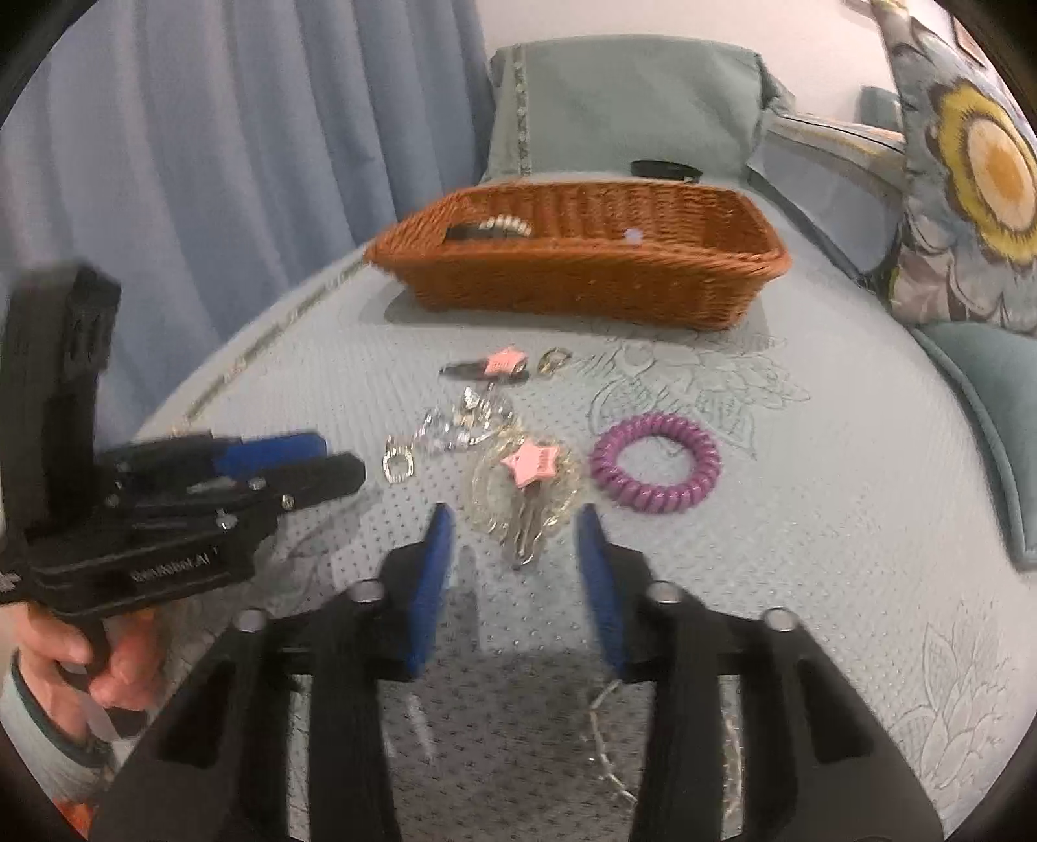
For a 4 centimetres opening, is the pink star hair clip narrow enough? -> Yes
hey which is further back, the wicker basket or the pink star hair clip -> The wicker basket
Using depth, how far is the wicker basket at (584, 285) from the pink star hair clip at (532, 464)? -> 12.9 centimetres
